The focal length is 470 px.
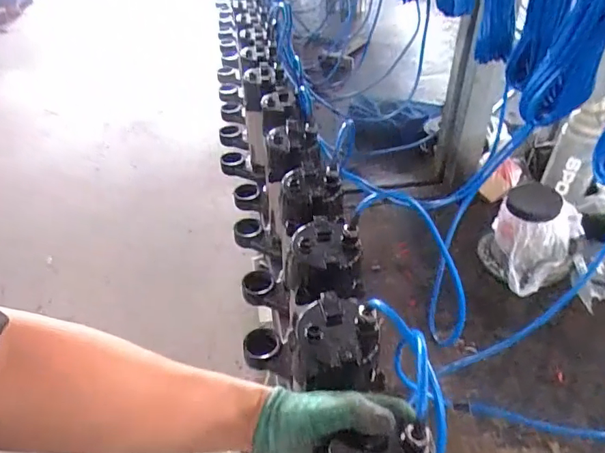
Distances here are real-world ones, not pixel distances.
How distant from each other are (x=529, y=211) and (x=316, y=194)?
0.36 metres

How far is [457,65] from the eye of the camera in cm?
92.1

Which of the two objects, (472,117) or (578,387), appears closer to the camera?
(578,387)

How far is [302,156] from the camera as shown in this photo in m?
0.79

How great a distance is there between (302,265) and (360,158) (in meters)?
0.60

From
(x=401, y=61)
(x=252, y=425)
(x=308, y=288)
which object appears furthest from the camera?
(x=401, y=61)

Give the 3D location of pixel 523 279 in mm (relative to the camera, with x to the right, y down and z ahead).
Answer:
(379, 91, 815)

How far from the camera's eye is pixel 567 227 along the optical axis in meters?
0.81

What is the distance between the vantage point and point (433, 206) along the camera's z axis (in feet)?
3.12

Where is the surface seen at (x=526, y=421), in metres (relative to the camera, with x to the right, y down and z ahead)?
(0.291, 0.253, 0.615)

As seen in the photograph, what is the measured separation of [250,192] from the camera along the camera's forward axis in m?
1.02

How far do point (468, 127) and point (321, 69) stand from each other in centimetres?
82.7

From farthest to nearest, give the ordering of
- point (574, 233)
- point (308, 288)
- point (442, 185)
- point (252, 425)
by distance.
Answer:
point (442, 185)
point (574, 233)
point (308, 288)
point (252, 425)

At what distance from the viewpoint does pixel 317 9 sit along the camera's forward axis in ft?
8.21

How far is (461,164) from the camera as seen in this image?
41.24 inches

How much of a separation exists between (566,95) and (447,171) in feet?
1.54

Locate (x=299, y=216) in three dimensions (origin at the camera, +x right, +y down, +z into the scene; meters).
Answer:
(-0.004, -0.014, 0.676)

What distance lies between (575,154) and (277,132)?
0.55 metres

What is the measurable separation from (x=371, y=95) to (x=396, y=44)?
1.456 feet

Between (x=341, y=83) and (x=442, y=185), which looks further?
(x=341, y=83)

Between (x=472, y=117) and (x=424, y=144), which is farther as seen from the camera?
(x=424, y=144)

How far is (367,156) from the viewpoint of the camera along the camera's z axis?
1.12 metres

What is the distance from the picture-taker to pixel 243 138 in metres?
1.18
